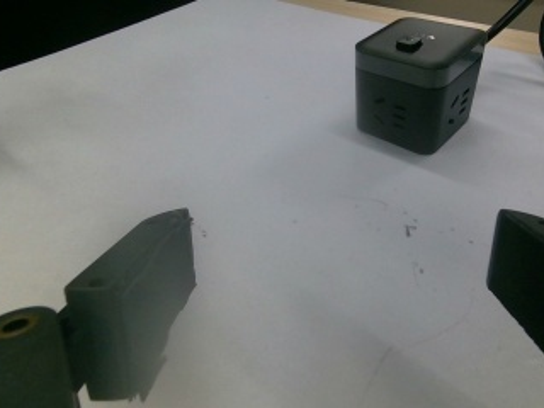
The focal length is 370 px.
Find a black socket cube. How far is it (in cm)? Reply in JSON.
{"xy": [419, 58], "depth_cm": 19.4}
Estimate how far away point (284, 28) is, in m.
0.407
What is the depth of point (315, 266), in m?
0.176
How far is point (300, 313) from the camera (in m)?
0.159
